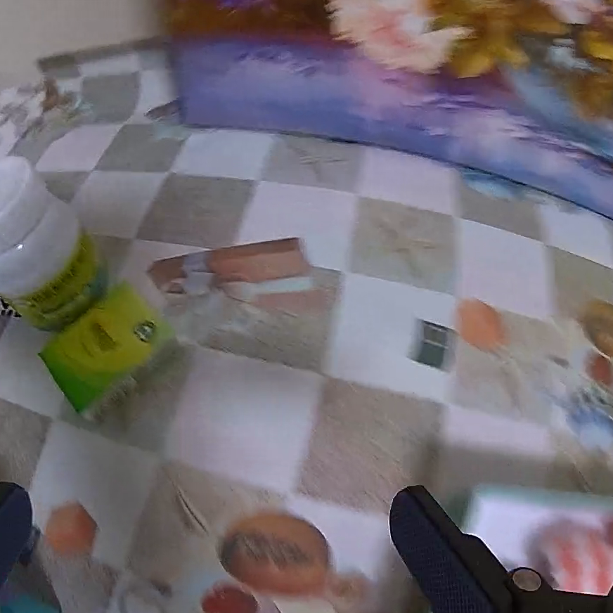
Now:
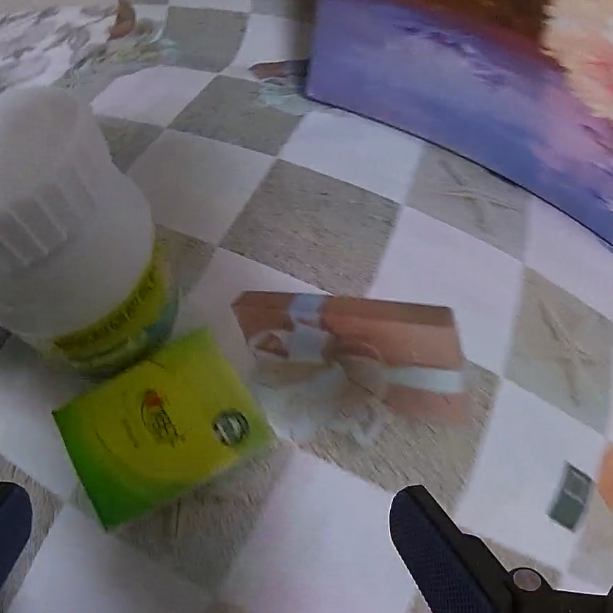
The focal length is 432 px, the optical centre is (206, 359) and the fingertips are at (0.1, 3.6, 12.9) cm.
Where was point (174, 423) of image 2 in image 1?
[112, 337]
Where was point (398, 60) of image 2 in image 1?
[239, 80]
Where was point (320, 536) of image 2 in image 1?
[226, 399]
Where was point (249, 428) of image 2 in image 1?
[157, 329]
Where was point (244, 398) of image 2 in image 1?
[153, 316]
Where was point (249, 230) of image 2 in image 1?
[153, 224]
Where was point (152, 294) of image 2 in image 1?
[85, 258]
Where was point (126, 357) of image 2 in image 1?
[79, 306]
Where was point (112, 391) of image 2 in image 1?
[74, 330]
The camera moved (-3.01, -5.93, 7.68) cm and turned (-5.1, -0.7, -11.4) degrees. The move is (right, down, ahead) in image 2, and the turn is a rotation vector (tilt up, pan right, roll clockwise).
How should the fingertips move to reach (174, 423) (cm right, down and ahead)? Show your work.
In image 1: (112, 337)
Lens distortion: small
Without the rotation = (112, 337) rotated by (5.1, 0.7, 11.4) degrees = (127, 281)
Parallax in y = 281 - 423 = -142 px
Pixels from centre = 281 - 359 = -78 px
Depth = (focal length * move down - pixels from centre * move ahead) / parallax = (432 * (-5.93) - (-78) * 7.68) / (-142) = (-2561.76 - (-599.04)) / (-142) = -1962.72 / (-142) = 13.8 cm
Right of the camera = (x - centre x) * depth / focal length = (174 - 206) * 13.8 / 432 = -1.0 cm
Down from the camera = (y - centre y) * depth / focal length = (423 - 359) * 13.8 / 432 = 2.0 cm
From the fingertips = (right, down, depth) - fingertips = (-1.0, 2.0, 13.8) - (0.1, 3.6, 12.9) = (-1.1, -1.6, 0.9) cm
Between the fingers? maybe
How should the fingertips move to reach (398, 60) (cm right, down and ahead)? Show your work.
In image 1: (239, 80)
Lens distortion: too large to triangulate
Estimated depth: about 16.4 cm
Right of the camera: about 9.8 cm
Down from the camera: about -15.2 cm
From the fingertips = (right, down, depth) - fingertips = (9.8, -15.2, 16.4) - (0.1, 3.6, 12.9) = (9.7, -18.8, 3.5) cm
Between the fingers? no
